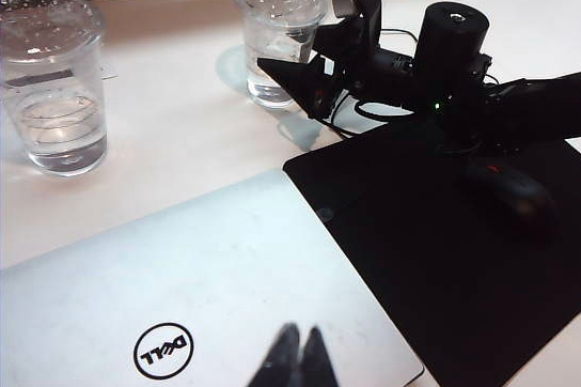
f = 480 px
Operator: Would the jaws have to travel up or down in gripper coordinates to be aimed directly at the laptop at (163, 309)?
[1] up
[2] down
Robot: 2
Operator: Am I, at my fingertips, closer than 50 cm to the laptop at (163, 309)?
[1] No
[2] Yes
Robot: 2
